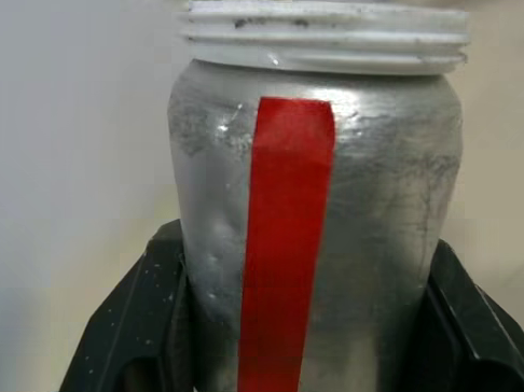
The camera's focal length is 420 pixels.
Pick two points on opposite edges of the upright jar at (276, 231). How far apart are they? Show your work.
Physical size: about 3.9 cm
Edges: (183, 227), (438, 238)
Size in pixels = sqrt((438 - 183)^2 + (238 - 227)^2) = 255 px
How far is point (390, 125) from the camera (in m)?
0.06
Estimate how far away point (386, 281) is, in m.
0.06
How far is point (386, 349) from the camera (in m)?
0.07
